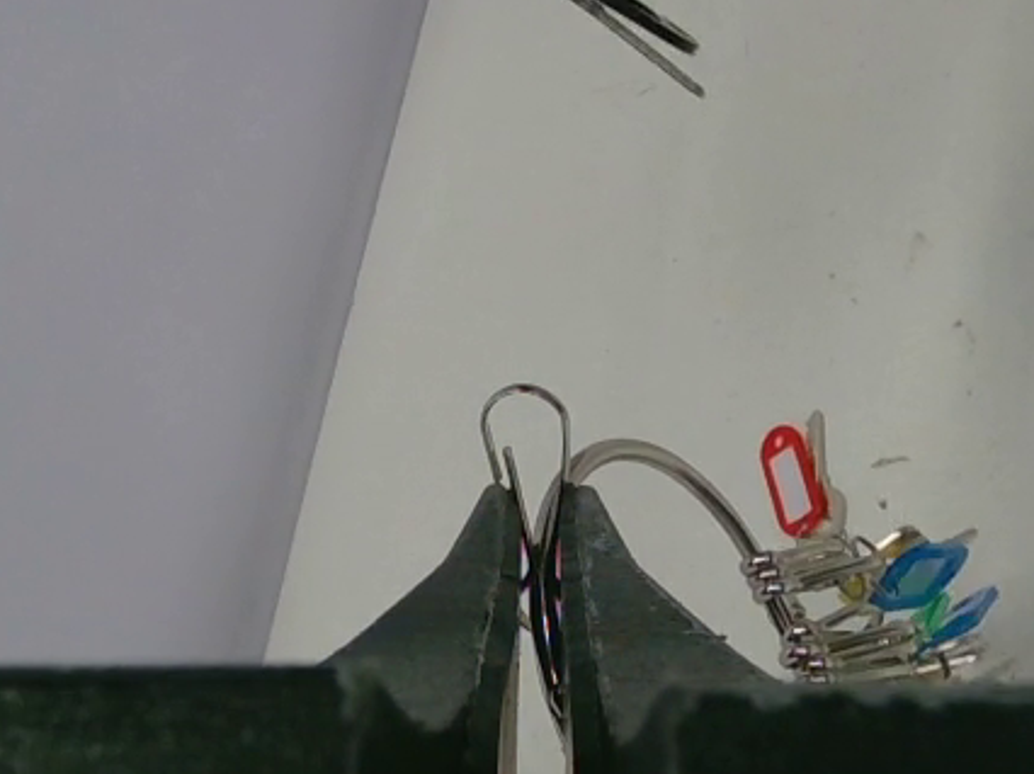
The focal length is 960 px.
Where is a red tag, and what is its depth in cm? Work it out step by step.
Location: (802, 503)
Edge pixels: (774, 427), (811, 533)
Size in pixels = √((811 − 774)² + (533 − 427)²) = 112 px
Actual size ≈ 4.8 cm
Depth = focal length × actual size ÷ size in pixels = 960 × 4.8 ÷ 112 = 41.1 cm
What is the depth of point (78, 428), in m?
0.63
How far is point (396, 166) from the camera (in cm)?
73.0
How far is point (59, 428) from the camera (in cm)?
62.4
